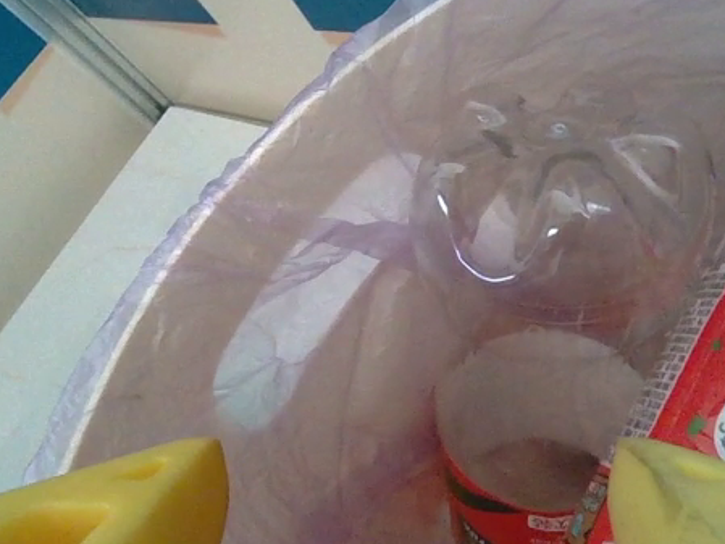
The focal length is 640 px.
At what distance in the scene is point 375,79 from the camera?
14.8 cm

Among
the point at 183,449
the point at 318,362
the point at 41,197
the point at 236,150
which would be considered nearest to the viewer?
the point at 183,449

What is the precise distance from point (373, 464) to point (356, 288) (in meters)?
0.068

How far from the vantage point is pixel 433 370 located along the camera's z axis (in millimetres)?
204

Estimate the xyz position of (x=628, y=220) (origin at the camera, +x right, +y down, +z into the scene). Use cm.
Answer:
(5.9, -1.1, 13.5)

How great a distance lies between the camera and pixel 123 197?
0.740 meters

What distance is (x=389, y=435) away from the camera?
0.677 feet

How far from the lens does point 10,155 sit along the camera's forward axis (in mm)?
739

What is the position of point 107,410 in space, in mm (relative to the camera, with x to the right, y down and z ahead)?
(-53, 29, 139)

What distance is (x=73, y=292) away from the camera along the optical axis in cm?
69.7

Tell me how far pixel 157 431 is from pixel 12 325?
2.201ft

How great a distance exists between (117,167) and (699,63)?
0.796 metres

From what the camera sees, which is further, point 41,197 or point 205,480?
point 41,197

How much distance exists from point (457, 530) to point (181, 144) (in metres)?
0.620

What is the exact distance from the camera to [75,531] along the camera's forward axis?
7.7cm

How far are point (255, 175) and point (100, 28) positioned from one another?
67.9 centimetres

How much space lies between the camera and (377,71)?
14.8 cm

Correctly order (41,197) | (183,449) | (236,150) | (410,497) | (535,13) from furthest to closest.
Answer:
1. (41,197)
2. (236,150)
3. (410,497)
4. (535,13)
5. (183,449)

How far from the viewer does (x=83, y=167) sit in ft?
2.630

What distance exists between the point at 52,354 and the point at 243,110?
0.320m

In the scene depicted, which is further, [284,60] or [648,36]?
[284,60]

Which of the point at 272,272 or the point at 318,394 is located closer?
the point at 272,272

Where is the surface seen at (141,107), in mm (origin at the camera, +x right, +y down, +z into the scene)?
(-278, -209, 814)
